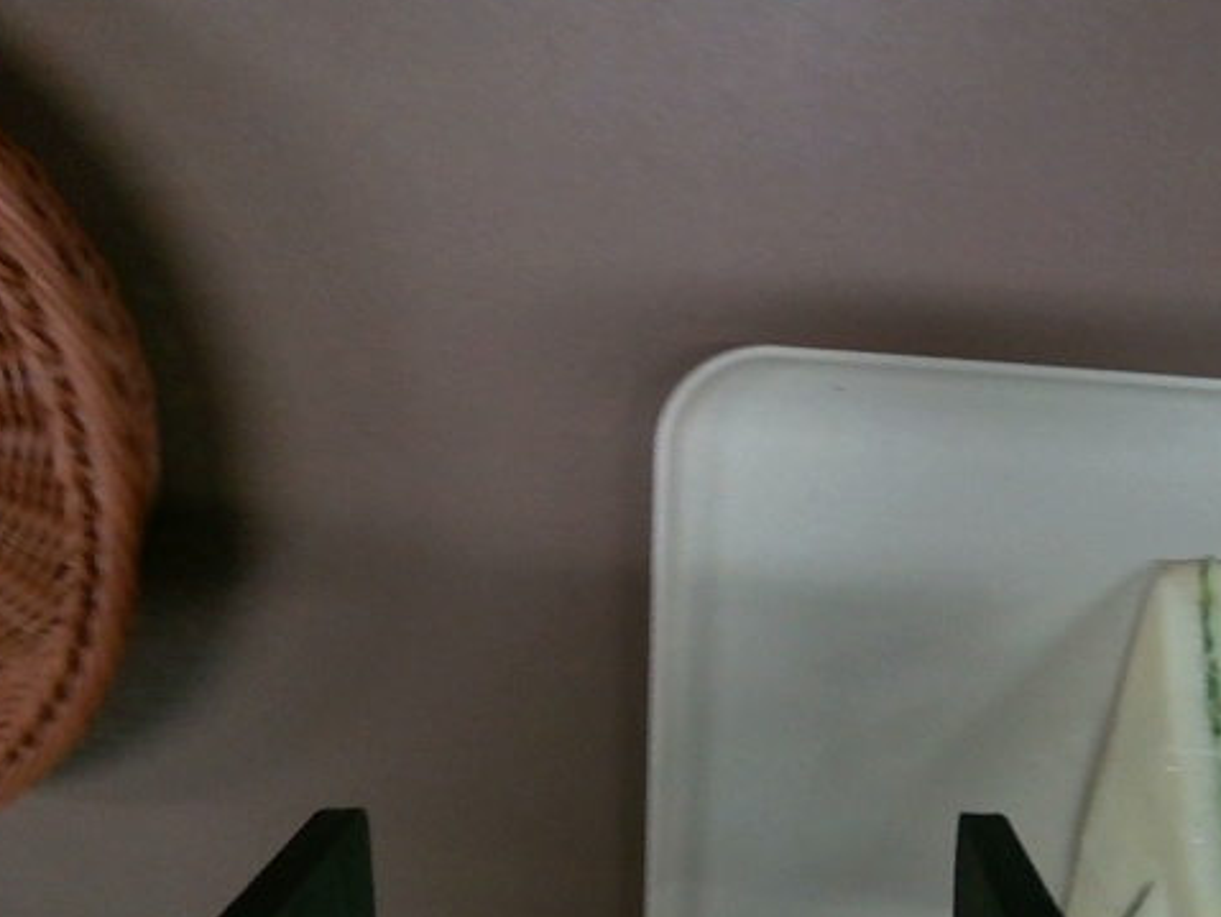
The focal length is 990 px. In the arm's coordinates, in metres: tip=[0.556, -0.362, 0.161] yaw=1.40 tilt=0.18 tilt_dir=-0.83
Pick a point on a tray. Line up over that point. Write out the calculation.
Tray: pixel (867, 647)
Where the gripper would land: (758, 521)
Offset right in the picture ≈ 0.036 m
Offset up in the picture ≈ -0.043 m
Picture right, in the arm's axes = (cos(yaw), sin(yaw)) = (cos(1.40), sin(1.40)) = (0.170, 0.985)
Picture up, in the arm's axes = (-sin(yaw), cos(yaw)) = (-0.985, 0.170)
Move = offset right × picture right + offset up × picture up = 0.036 × (0.170, 0.985) + (-0.043) × (-0.985, 0.170) = (0.048, 0.028) m
Target = tip + move = (0.556, -0.362) + (0.048, 0.028) = (0.604, -0.334) m
Distance to move = √(0.048² + 0.028²) = 0.056 m
Lined up already (within 0.02 m)? 0.056 ≥ 0.02, so no
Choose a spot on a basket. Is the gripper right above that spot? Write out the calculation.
Basket: pixel (11, 519)
Where the gripper would land: (758, 521)
Offset right in the picture ≈ -0.246 m
Offset up in the picture ≈ -0.001 m
Picture right, in the arm's axes = (cos(yaw), sin(yaw)) = (cos(1.40), sin(1.40)) = (0.170, 0.985)
Picture up, in the arm's axes = (-sin(yaw), cos(yaw)) = (-0.985, 0.170)
Move = offset right × picture right + offset up × picture up = -0.246 × (0.170, 0.985) + (-0.001) × (-0.985, 0.170) = (-0.041, -0.242) m
Target = tip + move = (0.556, -0.362) + (-0.041, -0.242) = (0.515, -0.604) m
Distance to move = √((-0.041)² + (-0.242)²) = 0.245 m
Lined up (within 0.02 m)? 0.245 ≥ 0.02, so no
